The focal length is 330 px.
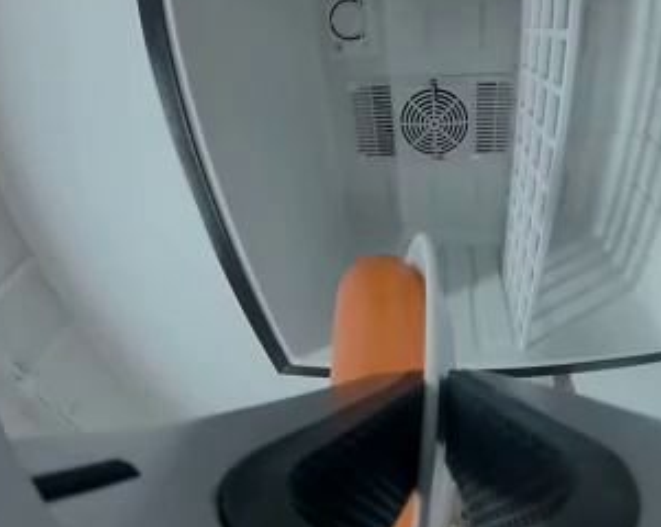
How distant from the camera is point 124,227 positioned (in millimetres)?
1187

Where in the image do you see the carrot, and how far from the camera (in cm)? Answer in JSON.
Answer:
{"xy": [376, 317], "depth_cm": 13.8}

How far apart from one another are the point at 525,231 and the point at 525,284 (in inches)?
1.95

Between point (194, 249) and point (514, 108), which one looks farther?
point (194, 249)

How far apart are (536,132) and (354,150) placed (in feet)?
0.81

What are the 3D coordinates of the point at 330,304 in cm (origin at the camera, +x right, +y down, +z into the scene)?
(-0.1, 5.0, 41.7)

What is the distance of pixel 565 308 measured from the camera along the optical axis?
30.6cm

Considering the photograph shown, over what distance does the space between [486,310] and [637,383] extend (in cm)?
30.7

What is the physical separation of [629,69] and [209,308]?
1433mm

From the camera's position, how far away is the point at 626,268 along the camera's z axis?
0.30 metres

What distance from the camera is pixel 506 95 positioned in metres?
0.31

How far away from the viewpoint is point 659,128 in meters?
0.21

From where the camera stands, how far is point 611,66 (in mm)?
239

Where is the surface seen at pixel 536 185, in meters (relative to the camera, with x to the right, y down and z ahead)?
(0.153, -0.057, 0.211)

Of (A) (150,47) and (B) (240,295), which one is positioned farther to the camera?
(B) (240,295)

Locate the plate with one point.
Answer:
(433, 345)

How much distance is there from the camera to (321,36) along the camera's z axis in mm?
327

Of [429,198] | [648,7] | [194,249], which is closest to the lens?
[648,7]

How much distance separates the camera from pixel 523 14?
0.20 metres
